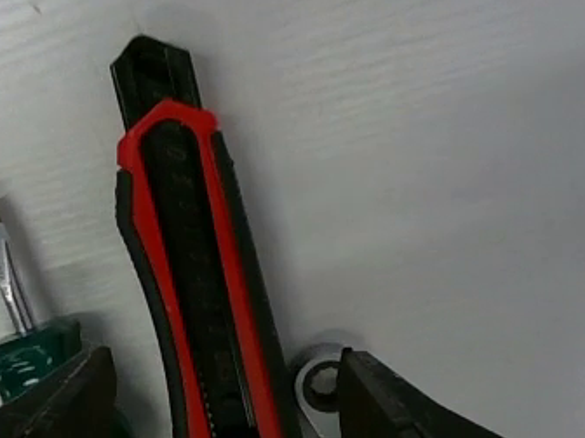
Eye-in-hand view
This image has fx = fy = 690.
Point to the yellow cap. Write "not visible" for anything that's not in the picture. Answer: not visible
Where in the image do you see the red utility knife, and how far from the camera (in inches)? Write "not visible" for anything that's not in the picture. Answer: (209,343), 6.9 in
